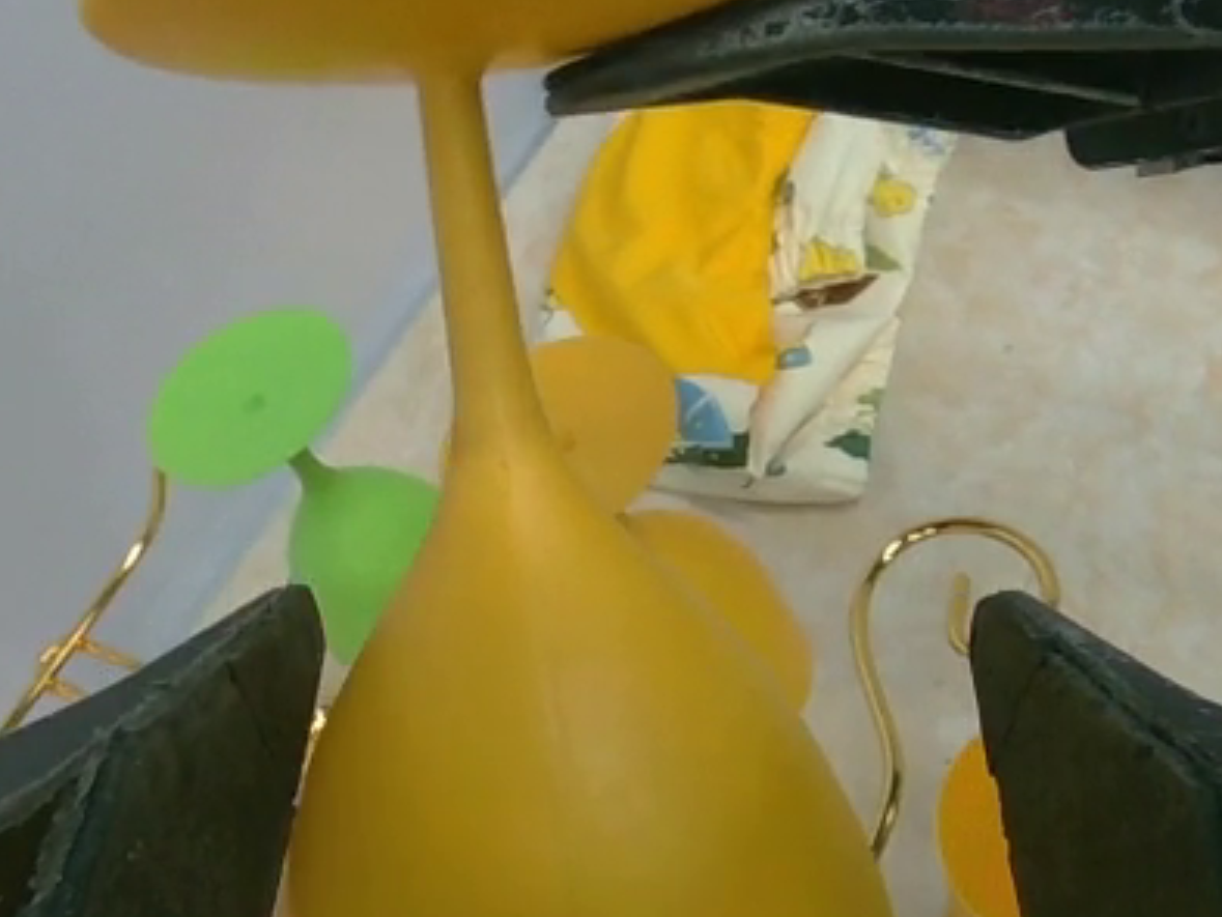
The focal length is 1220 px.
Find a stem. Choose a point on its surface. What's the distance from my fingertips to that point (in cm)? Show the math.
Where the fingertips would meet: pixel (648, 624), depth ≈ 14.9 cm
Stem: pixel (495, 405), depth ≈ 13.4 cm
Forward = object depth − fingertip depth = 13.4 − 14.9 = -1.5 cm
Right of the fingertips ≈ -1.7 cm
Down from the fingertips ≈ -2.6 cm
Distance = √(forward² + right² + down²) = √((-1.5)² + (-1.7)² + (-2.6)²) = 3.4 cm
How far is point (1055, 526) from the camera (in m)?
0.60
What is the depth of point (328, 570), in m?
0.46
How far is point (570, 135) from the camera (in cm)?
82.7
